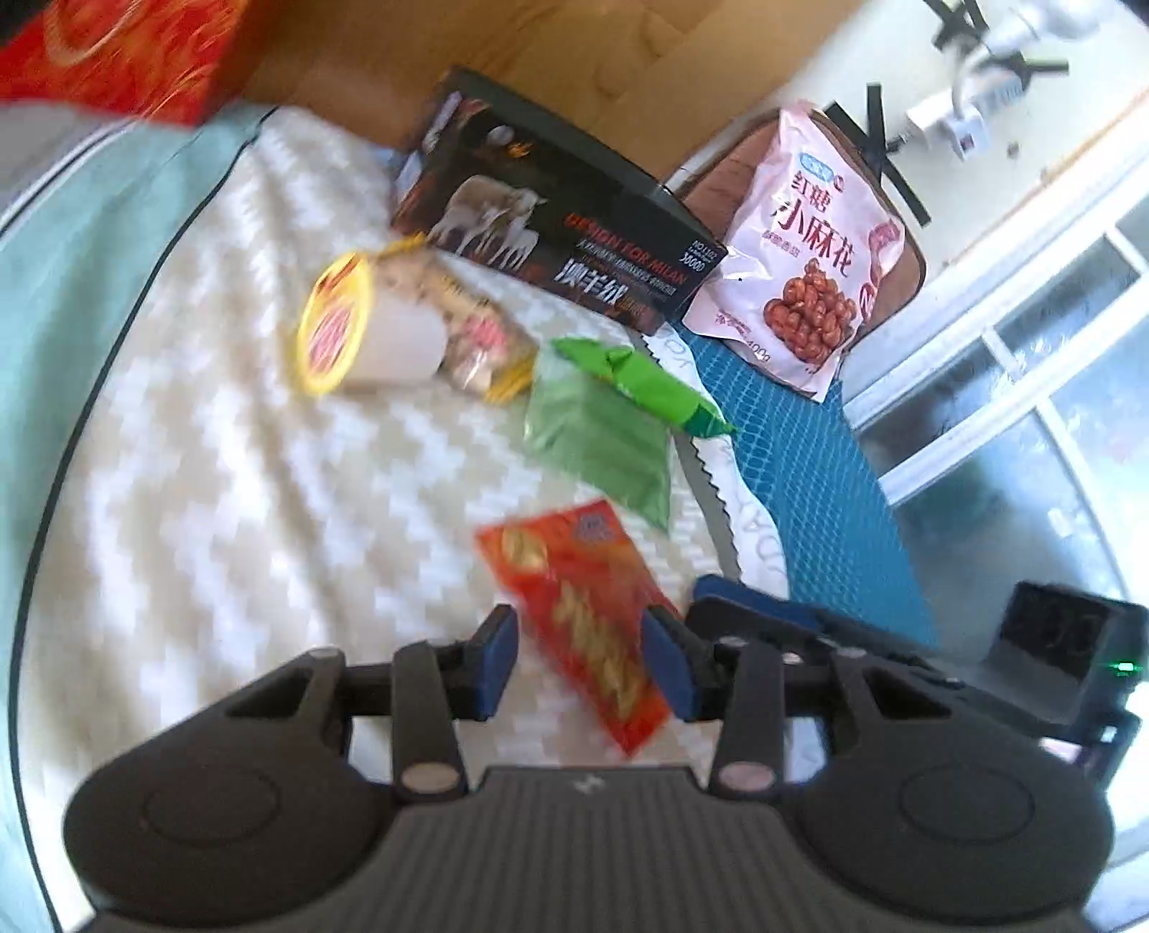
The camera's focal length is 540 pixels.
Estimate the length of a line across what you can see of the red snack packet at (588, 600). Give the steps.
True size ≈ 9.0 cm
Edges: (536, 517), (665, 720)
Apparent size = √((665 - 536)² + (720 - 517)²) = 241 px
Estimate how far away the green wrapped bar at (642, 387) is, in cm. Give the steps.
True size ≈ 2.0 cm
Edges: (633, 402), (658, 363)
Apparent size = √((658 - 633)² + (402 - 363)²) = 46 px
Distance from the camera = focal length × true size / apparent size = 540 × 2.0 / 46 = 23.5 cm
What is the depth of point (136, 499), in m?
0.105
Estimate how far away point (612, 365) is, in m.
0.222
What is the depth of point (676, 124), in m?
0.365
